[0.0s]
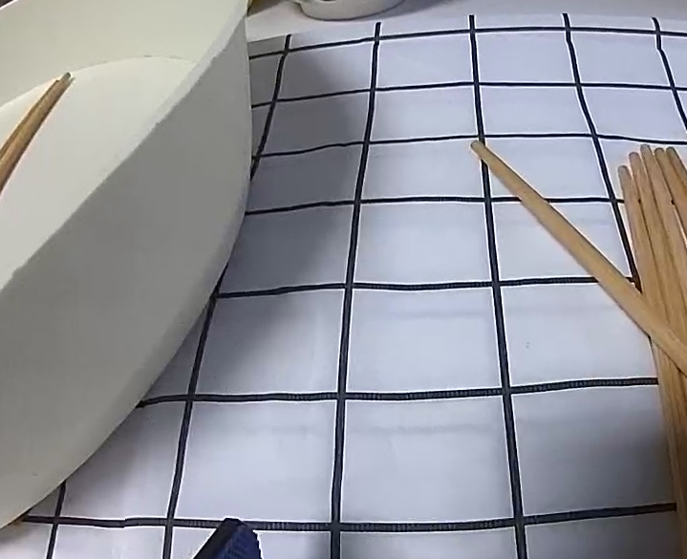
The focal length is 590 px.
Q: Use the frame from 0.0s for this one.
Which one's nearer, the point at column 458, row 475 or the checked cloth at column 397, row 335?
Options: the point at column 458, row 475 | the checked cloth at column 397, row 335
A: the point at column 458, row 475
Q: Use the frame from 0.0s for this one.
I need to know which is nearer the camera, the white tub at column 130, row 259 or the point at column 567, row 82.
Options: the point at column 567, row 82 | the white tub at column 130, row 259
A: the white tub at column 130, row 259
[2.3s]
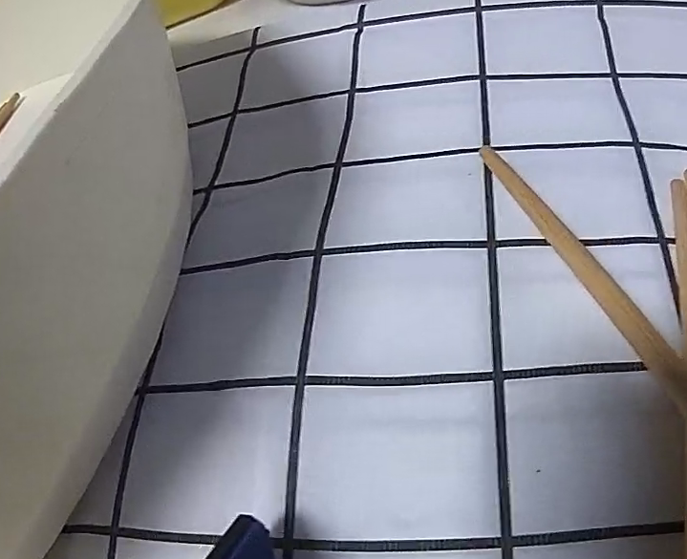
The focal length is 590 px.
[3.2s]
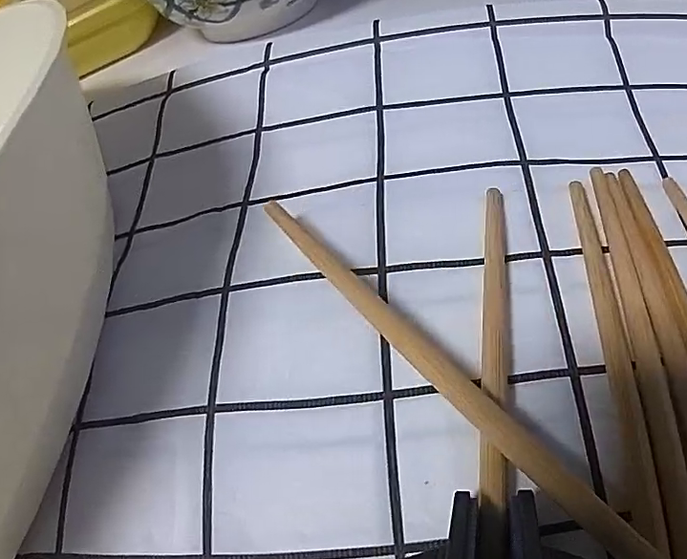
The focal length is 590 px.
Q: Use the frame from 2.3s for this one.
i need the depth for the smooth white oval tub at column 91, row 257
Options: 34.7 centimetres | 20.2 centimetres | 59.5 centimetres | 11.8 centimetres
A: 11.8 centimetres
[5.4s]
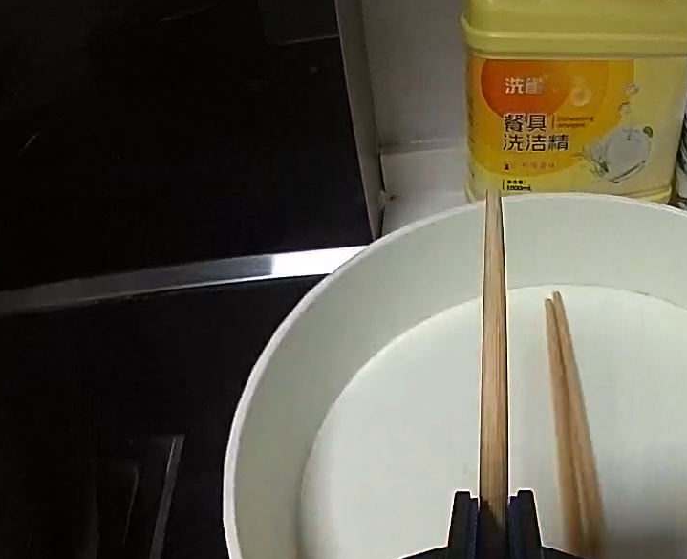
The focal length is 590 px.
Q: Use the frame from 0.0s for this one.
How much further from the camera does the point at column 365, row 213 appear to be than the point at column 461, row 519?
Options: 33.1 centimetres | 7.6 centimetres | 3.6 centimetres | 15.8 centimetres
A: 7.6 centimetres
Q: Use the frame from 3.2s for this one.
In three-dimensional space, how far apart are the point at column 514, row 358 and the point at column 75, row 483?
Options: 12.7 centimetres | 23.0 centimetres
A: 12.7 centimetres
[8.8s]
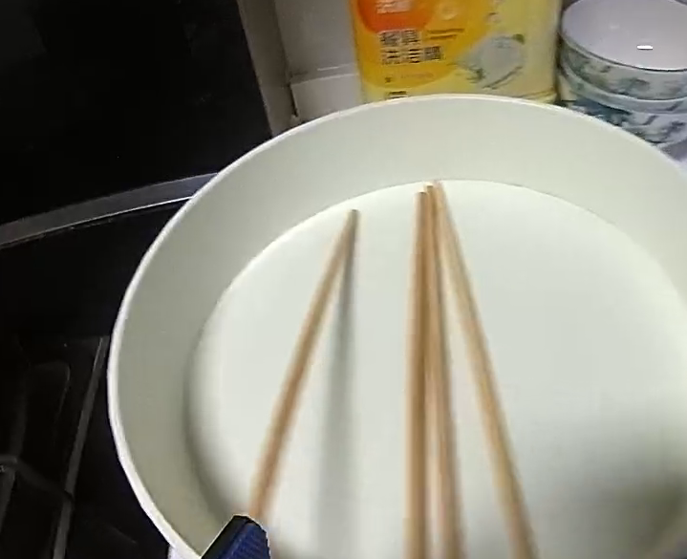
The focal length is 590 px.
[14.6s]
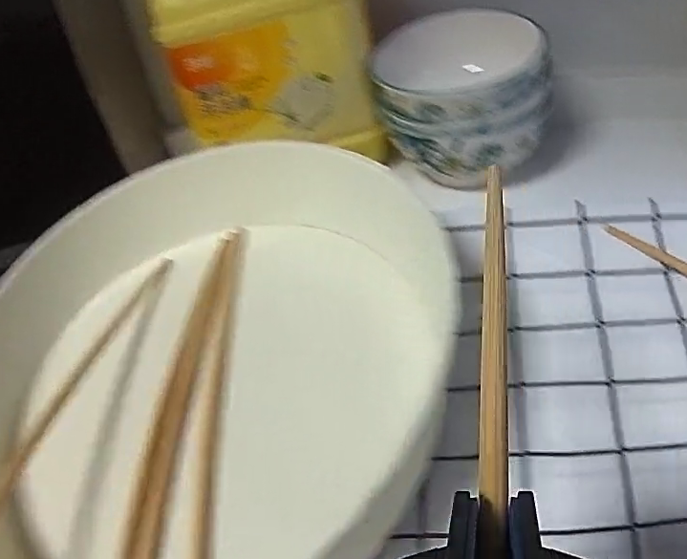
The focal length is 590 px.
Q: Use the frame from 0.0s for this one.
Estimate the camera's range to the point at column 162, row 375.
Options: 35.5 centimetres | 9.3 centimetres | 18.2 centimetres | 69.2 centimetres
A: 18.2 centimetres
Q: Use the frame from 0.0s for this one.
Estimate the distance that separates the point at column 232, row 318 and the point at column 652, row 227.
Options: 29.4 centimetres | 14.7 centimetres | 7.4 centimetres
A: 14.7 centimetres
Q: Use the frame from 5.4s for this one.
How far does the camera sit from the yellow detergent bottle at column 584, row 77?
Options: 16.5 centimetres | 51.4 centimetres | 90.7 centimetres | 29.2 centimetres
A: 29.2 centimetres
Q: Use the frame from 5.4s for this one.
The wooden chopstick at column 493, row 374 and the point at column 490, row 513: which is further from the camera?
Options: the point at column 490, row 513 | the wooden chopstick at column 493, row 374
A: the wooden chopstick at column 493, row 374
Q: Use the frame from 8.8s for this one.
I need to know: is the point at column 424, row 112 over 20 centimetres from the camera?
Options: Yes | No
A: Yes
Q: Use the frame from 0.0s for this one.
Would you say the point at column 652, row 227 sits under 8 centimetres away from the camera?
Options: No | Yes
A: No
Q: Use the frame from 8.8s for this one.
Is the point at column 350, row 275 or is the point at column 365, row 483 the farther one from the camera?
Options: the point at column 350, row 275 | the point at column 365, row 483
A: the point at column 350, row 275
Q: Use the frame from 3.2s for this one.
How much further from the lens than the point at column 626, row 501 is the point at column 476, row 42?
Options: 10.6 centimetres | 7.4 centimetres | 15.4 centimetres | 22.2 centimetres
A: 10.6 centimetres
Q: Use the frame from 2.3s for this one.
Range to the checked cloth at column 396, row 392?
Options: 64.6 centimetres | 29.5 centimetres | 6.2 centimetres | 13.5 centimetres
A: 13.5 centimetres
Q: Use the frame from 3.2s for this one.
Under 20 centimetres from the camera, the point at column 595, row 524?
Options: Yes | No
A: Yes
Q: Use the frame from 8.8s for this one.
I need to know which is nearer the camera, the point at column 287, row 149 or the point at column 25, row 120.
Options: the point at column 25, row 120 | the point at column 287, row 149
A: the point at column 287, row 149
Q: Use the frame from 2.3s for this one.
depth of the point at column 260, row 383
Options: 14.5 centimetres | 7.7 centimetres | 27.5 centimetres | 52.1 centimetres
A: 14.5 centimetres
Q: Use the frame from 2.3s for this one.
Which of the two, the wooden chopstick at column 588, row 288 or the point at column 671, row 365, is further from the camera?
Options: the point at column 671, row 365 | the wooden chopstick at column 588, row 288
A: the wooden chopstick at column 588, row 288
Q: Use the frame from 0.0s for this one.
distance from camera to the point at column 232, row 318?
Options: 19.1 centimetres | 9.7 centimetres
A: 19.1 centimetres
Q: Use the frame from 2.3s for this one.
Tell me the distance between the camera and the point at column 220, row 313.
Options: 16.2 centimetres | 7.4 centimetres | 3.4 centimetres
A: 16.2 centimetres
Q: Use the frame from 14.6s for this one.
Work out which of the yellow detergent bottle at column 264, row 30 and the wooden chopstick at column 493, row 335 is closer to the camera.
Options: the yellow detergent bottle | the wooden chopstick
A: the wooden chopstick
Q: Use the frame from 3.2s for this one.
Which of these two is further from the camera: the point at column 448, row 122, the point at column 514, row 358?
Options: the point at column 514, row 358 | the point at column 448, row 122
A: the point at column 448, row 122
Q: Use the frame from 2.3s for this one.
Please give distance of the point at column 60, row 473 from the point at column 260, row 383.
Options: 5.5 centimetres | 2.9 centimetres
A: 5.5 centimetres
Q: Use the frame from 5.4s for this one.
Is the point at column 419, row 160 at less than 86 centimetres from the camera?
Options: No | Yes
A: Yes
